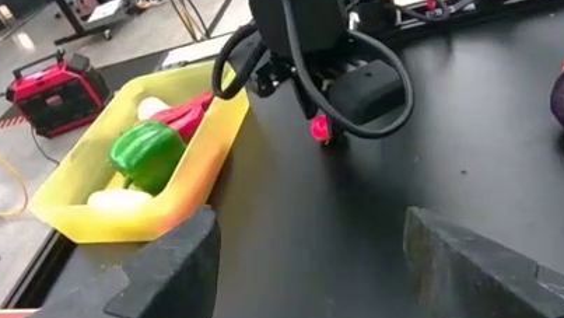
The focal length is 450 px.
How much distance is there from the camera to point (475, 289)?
2.97 inches

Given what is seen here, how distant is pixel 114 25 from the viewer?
13.755 ft

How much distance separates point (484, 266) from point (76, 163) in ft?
1.82

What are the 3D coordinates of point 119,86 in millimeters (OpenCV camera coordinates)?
(-1132, -508, 3115)

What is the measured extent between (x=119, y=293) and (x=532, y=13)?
1.970 ft

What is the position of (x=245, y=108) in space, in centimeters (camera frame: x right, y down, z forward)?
(-4.8, -6.6, 59.2)

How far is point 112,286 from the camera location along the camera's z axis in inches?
2.65

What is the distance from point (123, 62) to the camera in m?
3.42

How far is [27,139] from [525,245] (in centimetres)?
326.4

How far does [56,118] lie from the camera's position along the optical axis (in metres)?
2.79

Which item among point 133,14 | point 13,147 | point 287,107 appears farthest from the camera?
point 133,14

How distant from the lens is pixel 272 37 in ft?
1.02

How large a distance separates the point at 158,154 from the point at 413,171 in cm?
26.7

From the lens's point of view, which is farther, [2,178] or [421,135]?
[2,178]

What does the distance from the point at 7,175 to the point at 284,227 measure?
9.272 ft

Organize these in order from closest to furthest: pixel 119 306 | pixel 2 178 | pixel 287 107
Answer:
pixel 119 306 → pixel 287 107 → pixel 2 178

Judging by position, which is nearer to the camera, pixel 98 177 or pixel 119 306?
pixel 119 306

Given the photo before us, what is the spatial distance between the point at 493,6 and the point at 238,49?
1.177 feet

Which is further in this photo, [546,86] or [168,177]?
[168,177]

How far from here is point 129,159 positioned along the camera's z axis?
1.591 feet

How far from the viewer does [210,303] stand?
0.10 metres

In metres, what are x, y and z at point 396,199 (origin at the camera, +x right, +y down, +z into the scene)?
(0.100, 0.035, 0.401)

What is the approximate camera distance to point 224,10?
334.7 cm
